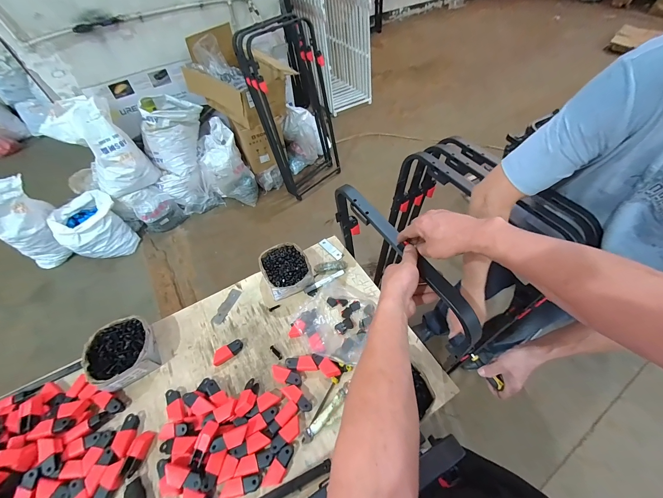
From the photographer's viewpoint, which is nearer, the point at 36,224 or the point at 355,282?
the point at 355,282

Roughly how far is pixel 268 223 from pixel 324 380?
158.7cm

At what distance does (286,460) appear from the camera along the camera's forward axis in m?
0.615

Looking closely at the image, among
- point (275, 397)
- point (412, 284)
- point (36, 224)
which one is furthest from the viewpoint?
point (36, 224)

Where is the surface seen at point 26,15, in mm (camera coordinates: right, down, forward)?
(-1547, -1183, 1410)

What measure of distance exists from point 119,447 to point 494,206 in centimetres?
97.4

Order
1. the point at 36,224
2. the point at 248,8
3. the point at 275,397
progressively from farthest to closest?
1. the point at 248,8
2. the point at 36,224
3. the point at 275,397

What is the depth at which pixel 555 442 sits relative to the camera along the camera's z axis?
120.0 cm

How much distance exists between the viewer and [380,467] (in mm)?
271

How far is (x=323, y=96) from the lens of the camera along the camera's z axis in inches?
79.10

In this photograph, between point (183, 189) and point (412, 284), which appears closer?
point (412, 284)

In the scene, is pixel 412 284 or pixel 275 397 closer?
pixel 412 284

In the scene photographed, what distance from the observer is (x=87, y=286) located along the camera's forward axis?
1570 millimetres

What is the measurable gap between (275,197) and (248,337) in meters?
1.619

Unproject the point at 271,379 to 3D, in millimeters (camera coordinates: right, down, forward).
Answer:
(-159, 342, 733)

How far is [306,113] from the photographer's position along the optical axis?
2.260 metres

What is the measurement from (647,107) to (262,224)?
6.514 ft

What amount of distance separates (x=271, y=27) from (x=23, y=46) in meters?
1.303

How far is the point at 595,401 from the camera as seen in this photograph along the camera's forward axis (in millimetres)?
1266

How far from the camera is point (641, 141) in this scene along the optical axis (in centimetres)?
44.4

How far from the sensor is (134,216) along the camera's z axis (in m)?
1.937

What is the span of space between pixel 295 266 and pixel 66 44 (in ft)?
6.403

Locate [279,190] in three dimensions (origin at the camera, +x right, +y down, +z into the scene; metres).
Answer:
(-0.424, -0.476, 2.282)
